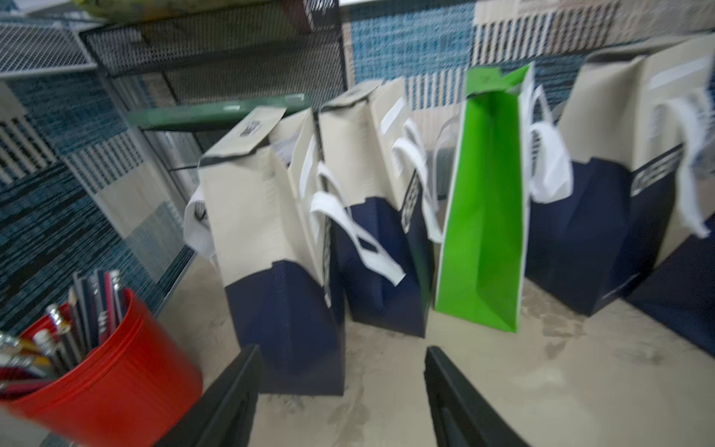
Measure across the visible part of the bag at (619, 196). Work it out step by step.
Physical size: about 27.3 cm
Endpoints: (616, 297), (624, 46)
Size in the image = sqrt((624 - 616)^2 + (297 - 46)^2) = 251 px
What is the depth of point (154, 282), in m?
0.487
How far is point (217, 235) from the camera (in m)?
0.181
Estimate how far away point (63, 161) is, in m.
0.359
